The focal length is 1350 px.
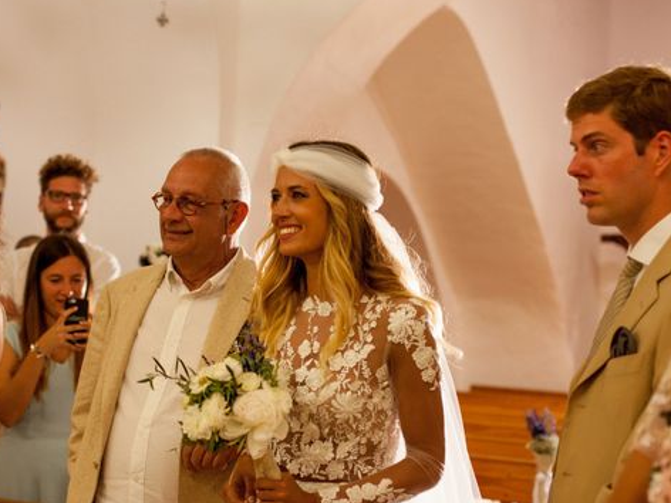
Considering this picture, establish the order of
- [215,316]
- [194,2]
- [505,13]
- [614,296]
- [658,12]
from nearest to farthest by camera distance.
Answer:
1. [614,296]
2. [215,316]
3. [194,2]
4. [505,13]
5. [658,12]

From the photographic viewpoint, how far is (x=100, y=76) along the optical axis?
28.2ft

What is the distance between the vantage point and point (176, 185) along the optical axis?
3413 millimetres

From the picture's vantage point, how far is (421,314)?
2.95 meters

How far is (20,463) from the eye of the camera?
4.57 m

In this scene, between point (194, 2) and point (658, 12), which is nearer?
point (194, 2)

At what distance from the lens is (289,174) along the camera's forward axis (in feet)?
9.95

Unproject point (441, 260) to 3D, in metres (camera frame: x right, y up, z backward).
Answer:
(0.99, -0.09, -12.62)

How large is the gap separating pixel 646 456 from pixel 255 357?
1.08 meters

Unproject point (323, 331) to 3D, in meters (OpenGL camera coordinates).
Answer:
(-0.03, -0.18, -3.01)

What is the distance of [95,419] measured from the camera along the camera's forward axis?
3374 mm

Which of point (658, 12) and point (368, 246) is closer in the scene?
point (368, 246)

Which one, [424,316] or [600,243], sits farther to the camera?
[600,243]

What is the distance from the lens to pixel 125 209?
825 cm

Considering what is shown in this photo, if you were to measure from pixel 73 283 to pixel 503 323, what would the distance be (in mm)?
8545

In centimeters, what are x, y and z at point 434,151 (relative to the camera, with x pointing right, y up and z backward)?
(84, 85, -1145)

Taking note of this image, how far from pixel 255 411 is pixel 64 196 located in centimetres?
331

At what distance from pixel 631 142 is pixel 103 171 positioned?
6.27 meters

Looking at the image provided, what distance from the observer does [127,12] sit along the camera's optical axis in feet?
26.9

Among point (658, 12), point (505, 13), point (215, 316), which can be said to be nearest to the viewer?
point (215, 316)

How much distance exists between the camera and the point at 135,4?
26.6 feet

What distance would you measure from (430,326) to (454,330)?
32.3ft

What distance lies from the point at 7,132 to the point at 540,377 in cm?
632
